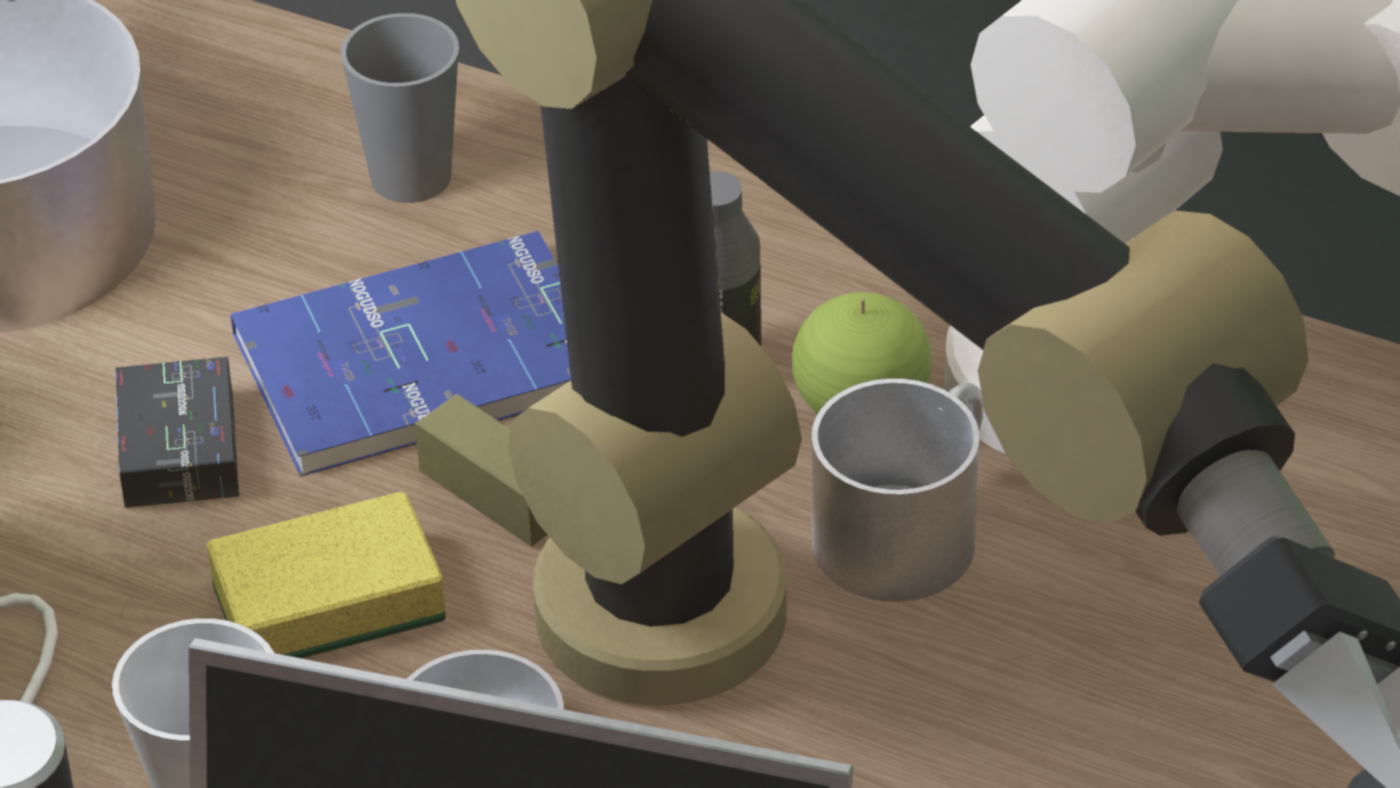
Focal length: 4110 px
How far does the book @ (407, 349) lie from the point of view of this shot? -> Approximately 2.40 m.
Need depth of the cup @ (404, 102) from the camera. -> That's 2.45 m.
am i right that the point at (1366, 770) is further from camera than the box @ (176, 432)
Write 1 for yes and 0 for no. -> 0
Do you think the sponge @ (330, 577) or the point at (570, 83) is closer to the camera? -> The point at (570, 83) is closest.
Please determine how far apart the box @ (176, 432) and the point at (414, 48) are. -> They're about 0.32 m apart.
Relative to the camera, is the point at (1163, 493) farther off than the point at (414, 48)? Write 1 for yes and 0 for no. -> 0
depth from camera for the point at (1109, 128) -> The point at (1109, 128) sits about 2.15 m away.
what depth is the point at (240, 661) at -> About 1.96 m.
